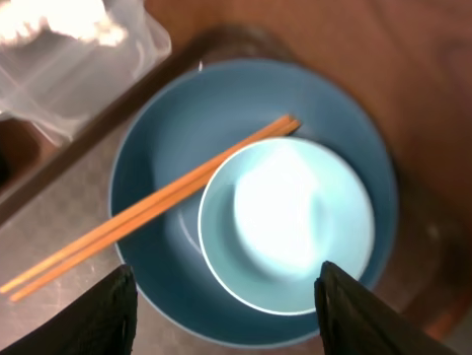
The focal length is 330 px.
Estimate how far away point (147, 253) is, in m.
0.250
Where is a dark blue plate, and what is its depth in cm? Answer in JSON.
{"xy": [225, 100], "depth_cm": 27.1}
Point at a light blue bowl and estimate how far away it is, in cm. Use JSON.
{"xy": [286, 209], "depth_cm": 26.8}
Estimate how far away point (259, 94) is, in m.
0.267
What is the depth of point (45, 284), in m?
0.269
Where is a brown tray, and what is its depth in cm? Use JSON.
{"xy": [422, 280], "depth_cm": 26.6}
